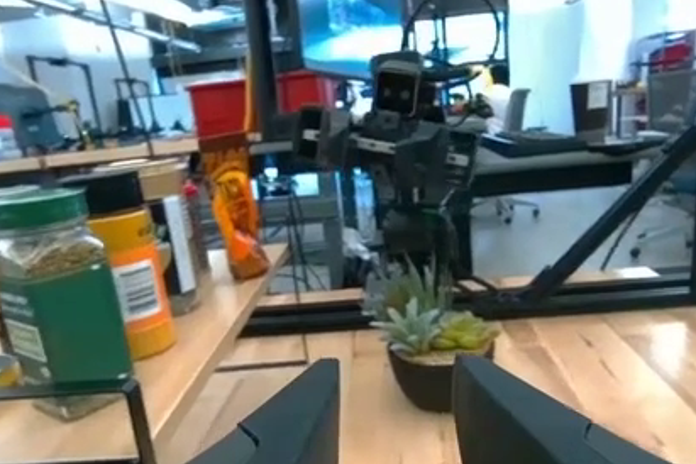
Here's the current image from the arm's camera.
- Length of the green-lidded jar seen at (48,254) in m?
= 0.092
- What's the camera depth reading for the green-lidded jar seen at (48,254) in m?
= 0.247
